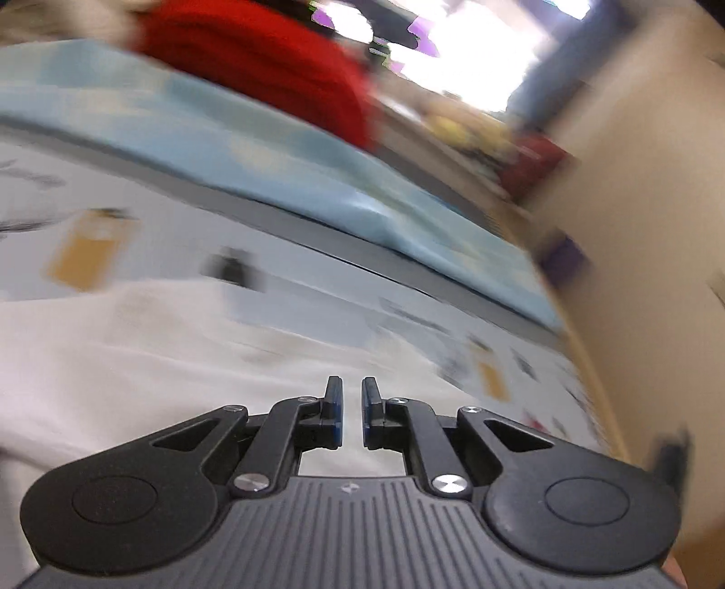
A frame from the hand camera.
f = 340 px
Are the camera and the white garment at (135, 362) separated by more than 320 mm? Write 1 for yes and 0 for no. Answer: 0
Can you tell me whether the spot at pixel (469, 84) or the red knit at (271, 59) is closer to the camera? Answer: the red knit at (271, 59)
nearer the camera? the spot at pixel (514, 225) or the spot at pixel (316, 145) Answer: the spot at pixel (316, 145)
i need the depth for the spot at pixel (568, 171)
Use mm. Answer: about 1319 mm
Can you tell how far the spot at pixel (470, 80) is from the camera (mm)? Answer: about 1709 mm
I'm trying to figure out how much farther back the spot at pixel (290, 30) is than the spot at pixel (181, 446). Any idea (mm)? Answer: about 421 mm
